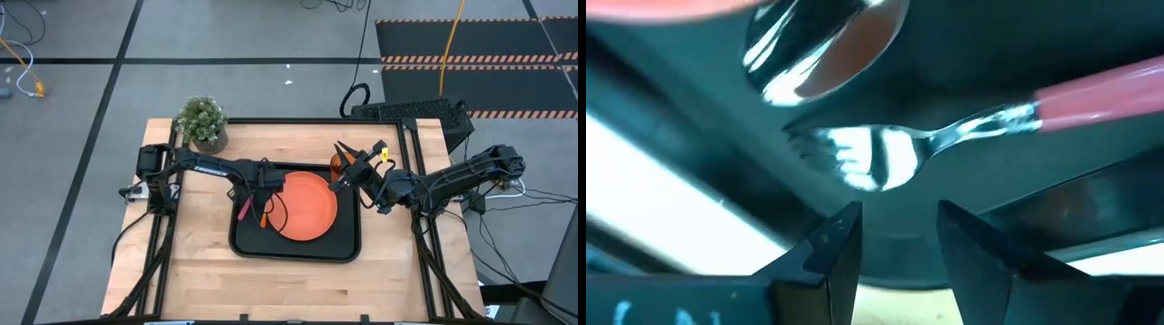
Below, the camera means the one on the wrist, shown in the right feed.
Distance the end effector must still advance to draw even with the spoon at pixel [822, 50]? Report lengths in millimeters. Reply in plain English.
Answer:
18 mm or so.
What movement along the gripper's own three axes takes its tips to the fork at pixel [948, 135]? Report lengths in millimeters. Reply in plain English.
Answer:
Move the gripper 18 mm right, 27 mm up and 16 mm forward.
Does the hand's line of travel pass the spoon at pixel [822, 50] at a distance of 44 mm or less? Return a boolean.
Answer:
False
